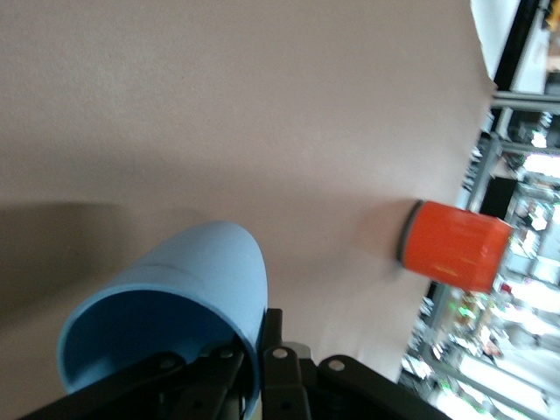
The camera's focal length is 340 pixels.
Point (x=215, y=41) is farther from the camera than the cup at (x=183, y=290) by 5.8 inches.
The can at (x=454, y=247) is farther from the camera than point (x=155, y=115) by 17.8 inches.
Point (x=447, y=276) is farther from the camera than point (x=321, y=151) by 11.8 inches.
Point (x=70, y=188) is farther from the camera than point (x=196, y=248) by 2.5 inches.
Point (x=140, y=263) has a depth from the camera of 5.2 inches.
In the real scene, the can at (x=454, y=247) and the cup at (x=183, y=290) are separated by 27.5 inches, point to point.
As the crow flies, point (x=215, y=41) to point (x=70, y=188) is 6.0 inches.
